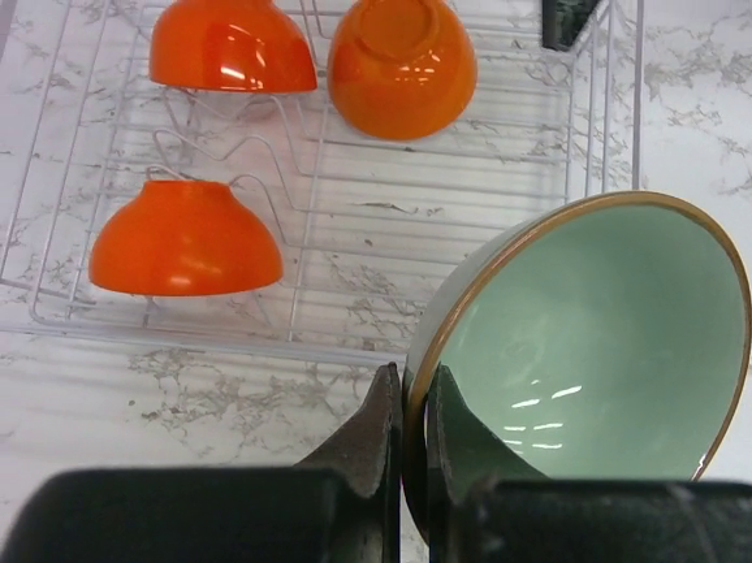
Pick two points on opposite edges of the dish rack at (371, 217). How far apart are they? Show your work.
Actual size ≈ 50.6 cm
Edge pixels: (21, 182), (638, 182)
Size in pixels = 638 − 21 = 617 px
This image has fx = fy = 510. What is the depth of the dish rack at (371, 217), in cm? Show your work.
Distance from the camera = focal length × actual size / size in pixels = 510 × 50.6 / 617 = 41.8 cm
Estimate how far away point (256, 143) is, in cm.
41.9
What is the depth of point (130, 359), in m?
0.391
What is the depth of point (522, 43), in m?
0.425
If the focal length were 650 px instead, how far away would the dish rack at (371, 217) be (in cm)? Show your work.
Distance from the camera = focal length × actual size / size in pixels = 650 × 50.6 / 617 = 53.3 cm
